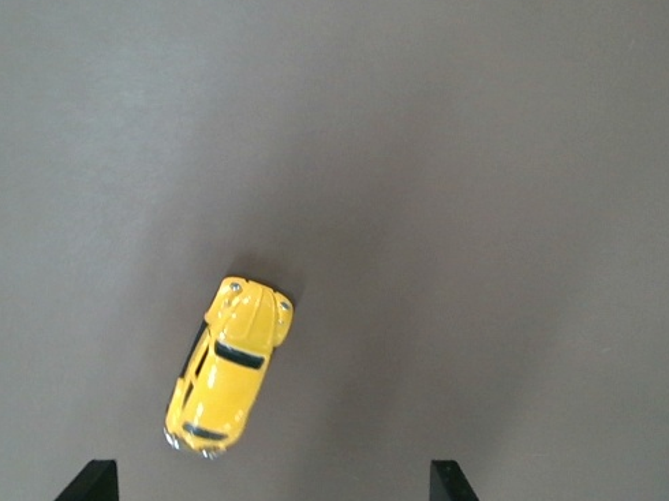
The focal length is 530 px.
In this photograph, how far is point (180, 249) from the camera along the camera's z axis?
0.999ft

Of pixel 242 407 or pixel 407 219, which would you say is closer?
pixel 242 407

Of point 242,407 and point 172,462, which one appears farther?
point 172,462

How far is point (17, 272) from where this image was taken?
28.5 centimetres

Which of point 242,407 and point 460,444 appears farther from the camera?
point 460,444

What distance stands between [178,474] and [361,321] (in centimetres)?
15.1

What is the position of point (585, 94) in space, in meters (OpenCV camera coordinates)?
(0.160, -0.100, 0.349)

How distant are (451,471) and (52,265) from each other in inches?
9.72

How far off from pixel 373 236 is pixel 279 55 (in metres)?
0.120

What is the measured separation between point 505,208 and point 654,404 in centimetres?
19.9

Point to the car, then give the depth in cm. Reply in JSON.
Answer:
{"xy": [227, 365], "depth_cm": 29.3}

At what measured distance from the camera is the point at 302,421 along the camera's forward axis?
0.338 meters

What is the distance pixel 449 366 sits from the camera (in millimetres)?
356

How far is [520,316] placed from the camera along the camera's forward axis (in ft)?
1.191

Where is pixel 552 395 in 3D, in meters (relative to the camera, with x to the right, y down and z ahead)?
(0.154, 0.103, 0.378)

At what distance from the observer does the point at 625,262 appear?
0.376 meters

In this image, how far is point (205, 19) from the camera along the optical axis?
0.289m

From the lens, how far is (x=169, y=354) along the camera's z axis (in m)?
0.312
